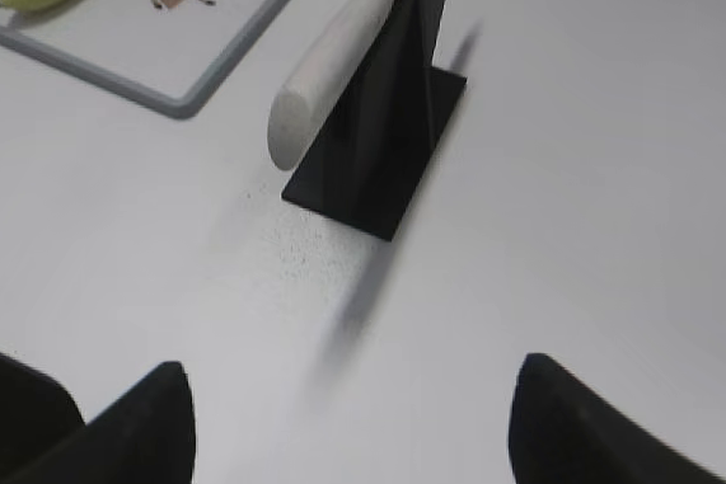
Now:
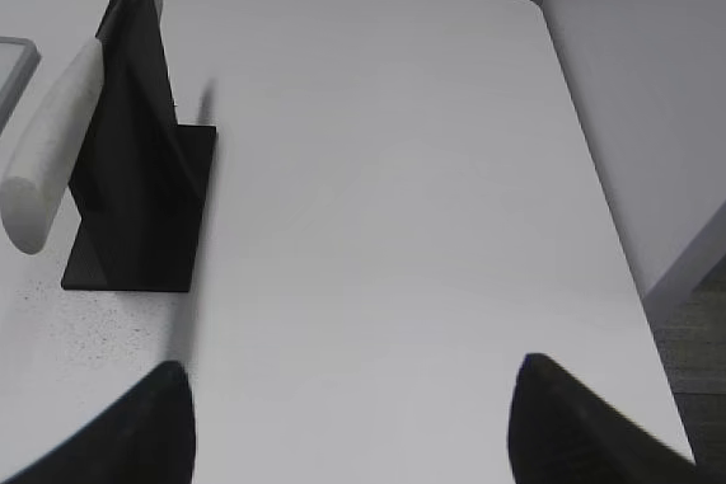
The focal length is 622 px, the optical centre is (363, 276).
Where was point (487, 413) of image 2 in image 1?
out of view
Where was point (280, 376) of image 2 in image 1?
[455, 357]
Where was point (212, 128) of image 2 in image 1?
[463, 80]
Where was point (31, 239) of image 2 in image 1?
[287, 156]
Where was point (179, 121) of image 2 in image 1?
[433, 62]
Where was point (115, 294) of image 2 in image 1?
[325, 219]
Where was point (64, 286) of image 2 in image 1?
[283, 196]
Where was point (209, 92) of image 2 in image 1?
[470, 39]
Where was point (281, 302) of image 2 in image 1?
[478, 282]
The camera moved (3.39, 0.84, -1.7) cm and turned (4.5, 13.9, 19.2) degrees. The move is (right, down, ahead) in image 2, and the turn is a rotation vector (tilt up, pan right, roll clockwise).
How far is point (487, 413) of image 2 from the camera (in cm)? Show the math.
Match in image 1: out of view, so can't triangulate
Depth ≈ 37.5 cm
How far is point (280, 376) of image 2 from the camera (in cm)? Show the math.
Match in image 1: (455, 357)
Lens distortion: small
Corrected for the turn = (455, 357) rotated by (-4.5, -13.9, -19.2) degrees = (336, 396)
Disparity in x = 336 − 280 = 56 px
Pixels from centre = 336 − 363 = -27 px
Depth = (focal length × move right − pixels from centre × move ahead) / disparity = (622 × 3.39 − (-27) × (-1.7)) / 56 = (2108.58 − 45.9) / 56 = 2062.68 / 56 = 36.8 cm
